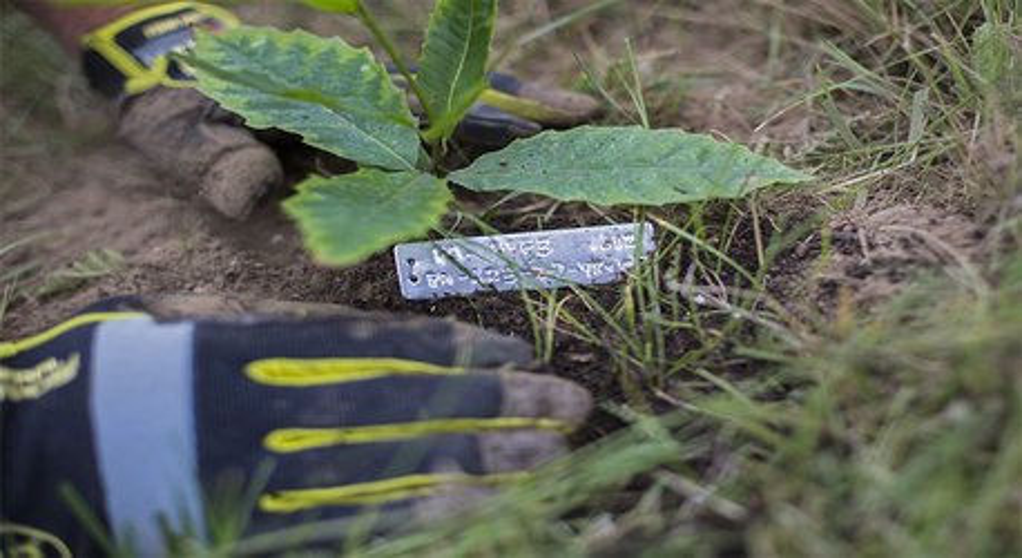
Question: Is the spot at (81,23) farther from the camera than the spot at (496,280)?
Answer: yes

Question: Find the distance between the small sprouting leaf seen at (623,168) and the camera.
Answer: The depth is 63.8 cm.

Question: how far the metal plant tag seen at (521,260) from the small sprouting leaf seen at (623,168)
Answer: My estimate is 4.7 cm.

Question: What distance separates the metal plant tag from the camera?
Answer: 64.5 cm or so.

